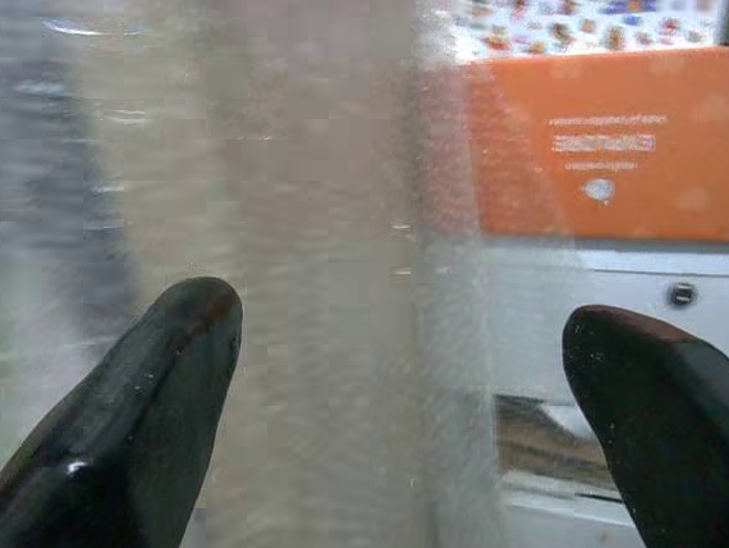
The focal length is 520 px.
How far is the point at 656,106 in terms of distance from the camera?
34.1cm

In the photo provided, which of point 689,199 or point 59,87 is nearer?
point 59,87

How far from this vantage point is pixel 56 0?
0.433 feet

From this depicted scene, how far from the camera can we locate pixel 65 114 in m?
0.14

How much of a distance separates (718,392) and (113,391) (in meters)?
0.07

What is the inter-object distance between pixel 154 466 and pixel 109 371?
0.51 inches

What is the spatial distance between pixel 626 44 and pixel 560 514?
43.0cm

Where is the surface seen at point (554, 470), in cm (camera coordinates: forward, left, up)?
(49.4, -18.2, -18.9)

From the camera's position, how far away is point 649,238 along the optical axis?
380 mm

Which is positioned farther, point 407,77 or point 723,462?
point 407,77

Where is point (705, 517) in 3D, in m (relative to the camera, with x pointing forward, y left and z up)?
(0.062, -0.041, -0.030)

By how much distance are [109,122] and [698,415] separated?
0.486 ft

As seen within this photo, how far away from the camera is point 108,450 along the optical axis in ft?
0.18

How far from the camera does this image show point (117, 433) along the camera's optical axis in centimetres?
5.8

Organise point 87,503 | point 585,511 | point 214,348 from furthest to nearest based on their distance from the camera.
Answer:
point 585,511 > point 214,348 > point 87,503

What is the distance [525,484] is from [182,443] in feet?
1.68

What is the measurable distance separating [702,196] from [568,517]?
1.112 feet

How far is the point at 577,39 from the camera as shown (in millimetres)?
361

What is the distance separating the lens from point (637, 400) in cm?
7.7

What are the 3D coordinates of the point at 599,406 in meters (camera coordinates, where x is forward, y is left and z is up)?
(0.089, -0.040, -0.023)

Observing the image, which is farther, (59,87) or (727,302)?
(727,302)

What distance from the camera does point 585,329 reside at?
0.311 feet

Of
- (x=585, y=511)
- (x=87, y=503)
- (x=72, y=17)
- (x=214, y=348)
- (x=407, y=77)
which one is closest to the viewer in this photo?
(x=87, y=503)
